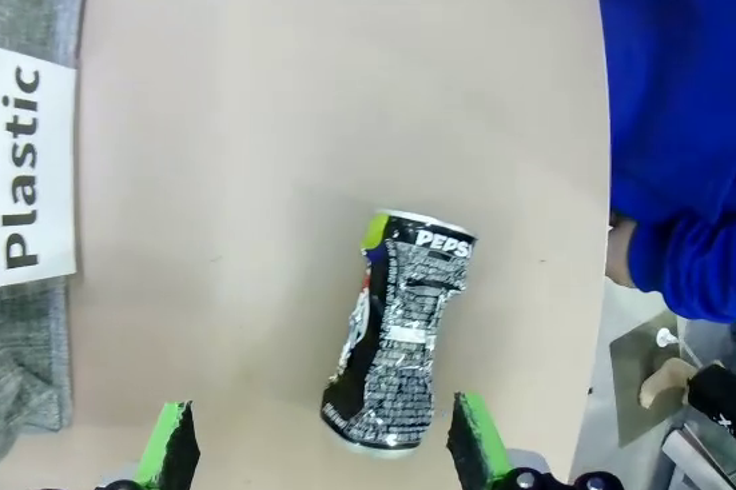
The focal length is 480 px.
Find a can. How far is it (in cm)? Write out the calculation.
Pixel: (377, 398)
Endpoints: (367, 447), (426, 217)
Size in the image = sqrt((426 - 367)^2 + (447 - 217)^2) = 237 px
Actual size: about 10.3 cm
Depth = focal length * actual size / size in the image = 480 * 10.3 / 237 = 20.9 cm
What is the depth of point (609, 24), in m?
0.261
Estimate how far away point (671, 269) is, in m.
0.344
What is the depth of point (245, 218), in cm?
23.9
